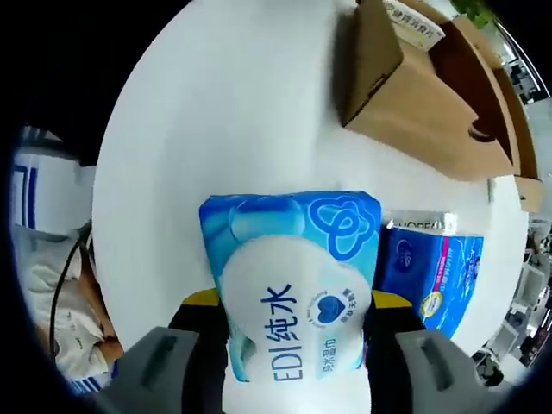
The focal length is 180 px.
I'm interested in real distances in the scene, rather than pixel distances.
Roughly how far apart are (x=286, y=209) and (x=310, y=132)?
0.098 m

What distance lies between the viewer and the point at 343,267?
0.238 ft

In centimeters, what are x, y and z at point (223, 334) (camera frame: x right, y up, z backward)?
(-3.0, -5.8, -6.7)

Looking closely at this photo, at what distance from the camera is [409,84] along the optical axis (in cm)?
6.3

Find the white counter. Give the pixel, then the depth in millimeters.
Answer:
[224, 112], 136 millimeters

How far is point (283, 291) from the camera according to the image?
0.069 meters

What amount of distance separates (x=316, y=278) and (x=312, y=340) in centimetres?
3.5

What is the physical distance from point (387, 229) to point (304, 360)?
115 mm

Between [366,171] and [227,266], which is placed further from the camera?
[366,171]

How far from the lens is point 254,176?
0.138 meters

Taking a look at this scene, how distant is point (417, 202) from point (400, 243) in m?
0.066

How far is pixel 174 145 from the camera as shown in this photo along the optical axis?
0.438ft

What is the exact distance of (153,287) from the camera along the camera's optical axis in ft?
0.437

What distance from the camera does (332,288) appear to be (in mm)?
71

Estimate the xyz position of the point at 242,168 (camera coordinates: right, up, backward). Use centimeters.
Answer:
(-3.6, 3.3, -13.8)

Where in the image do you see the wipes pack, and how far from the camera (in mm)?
[297,285], 69 mm

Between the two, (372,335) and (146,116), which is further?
(146,116)

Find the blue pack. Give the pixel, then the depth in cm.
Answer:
[431,267], 8.2 cm

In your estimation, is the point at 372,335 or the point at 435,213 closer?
the point at 372,335

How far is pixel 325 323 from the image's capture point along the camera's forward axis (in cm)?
7.2
